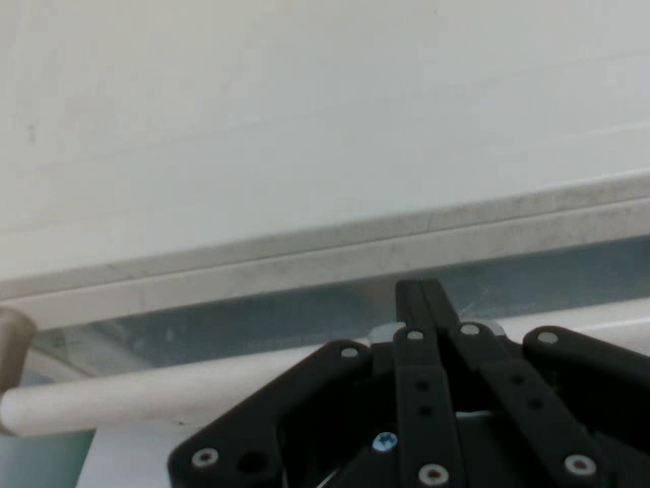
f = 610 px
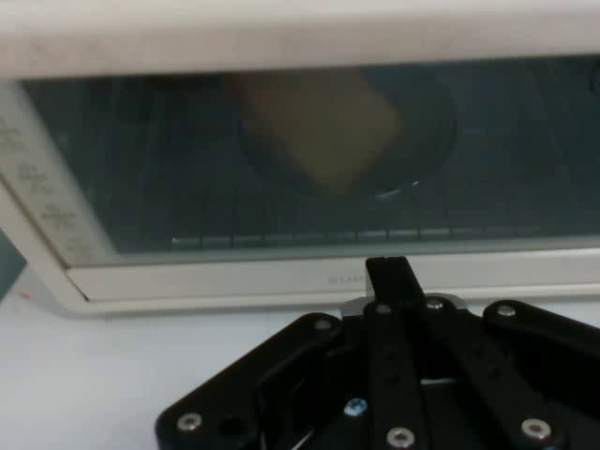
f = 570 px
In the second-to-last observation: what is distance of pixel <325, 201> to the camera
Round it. 9 inches
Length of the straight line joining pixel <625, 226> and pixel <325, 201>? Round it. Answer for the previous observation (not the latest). 5 inches
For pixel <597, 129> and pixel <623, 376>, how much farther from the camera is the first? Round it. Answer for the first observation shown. 4 inches
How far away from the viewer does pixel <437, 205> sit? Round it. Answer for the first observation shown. 9 inches
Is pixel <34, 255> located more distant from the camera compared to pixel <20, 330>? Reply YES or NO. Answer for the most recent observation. NO
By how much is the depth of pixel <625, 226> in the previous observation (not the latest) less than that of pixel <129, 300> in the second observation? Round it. 7 inches
